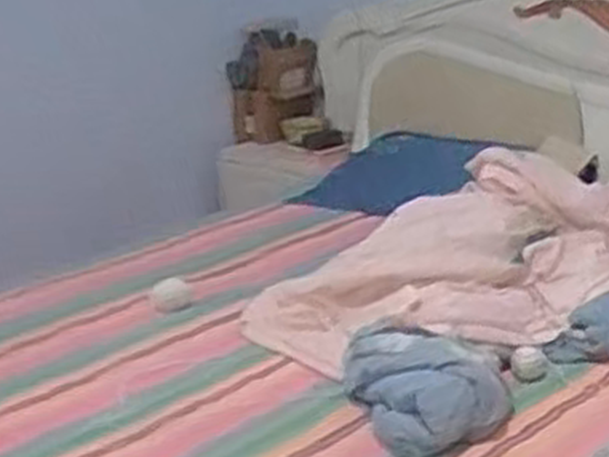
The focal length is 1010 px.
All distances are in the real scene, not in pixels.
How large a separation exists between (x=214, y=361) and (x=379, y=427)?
1.459 feet

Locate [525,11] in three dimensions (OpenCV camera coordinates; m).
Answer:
(0.588, -0.578, 2.658)

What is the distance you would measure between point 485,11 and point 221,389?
146.6 centimetres

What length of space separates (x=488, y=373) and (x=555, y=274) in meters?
0.411

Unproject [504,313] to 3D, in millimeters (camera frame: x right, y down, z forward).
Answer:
(388, 166, 1927)

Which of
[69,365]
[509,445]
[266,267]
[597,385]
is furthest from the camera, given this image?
[266,267]

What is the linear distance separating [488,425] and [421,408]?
4.37 inches

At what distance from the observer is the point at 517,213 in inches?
80.62

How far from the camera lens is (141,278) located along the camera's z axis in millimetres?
2311

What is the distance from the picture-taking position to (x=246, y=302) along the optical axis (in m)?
2.059

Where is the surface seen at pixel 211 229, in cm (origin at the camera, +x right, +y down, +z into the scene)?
(-23.6, 0.3, 261.0)

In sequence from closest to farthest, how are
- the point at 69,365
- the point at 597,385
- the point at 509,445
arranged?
the point at 509,445 → the point at 597,385 → the point at 69,365

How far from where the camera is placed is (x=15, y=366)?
6.230ft

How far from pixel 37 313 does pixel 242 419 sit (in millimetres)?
630

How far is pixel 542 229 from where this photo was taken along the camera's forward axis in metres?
2.009

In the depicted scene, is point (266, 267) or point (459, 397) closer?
point (459, 397)

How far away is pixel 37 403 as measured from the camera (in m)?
1.807

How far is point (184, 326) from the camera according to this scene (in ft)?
6.647

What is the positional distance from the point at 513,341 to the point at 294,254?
0.768 metres

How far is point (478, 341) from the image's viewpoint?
68.74 inches

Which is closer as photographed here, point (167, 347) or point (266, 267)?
point (167, 347)

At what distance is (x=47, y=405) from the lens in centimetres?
179.2

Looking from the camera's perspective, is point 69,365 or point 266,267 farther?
point 266,267
